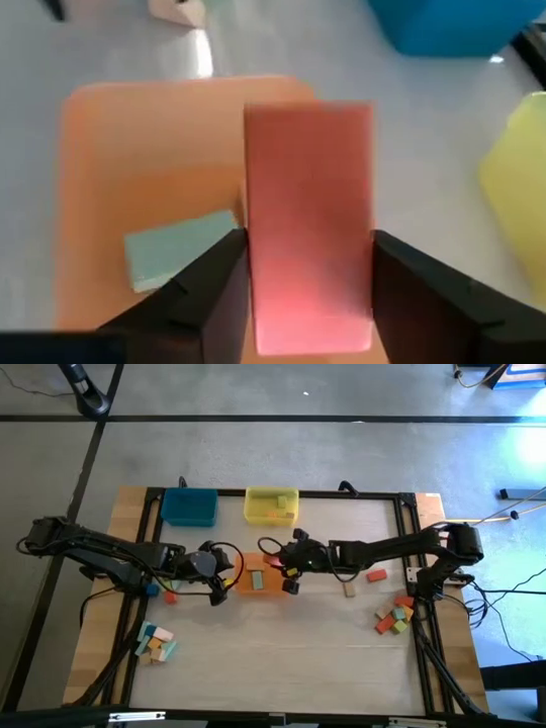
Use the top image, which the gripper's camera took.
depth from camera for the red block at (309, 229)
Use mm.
94 millimetres
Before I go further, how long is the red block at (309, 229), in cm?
5.9 centimetres
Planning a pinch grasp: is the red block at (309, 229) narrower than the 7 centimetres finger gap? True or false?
True
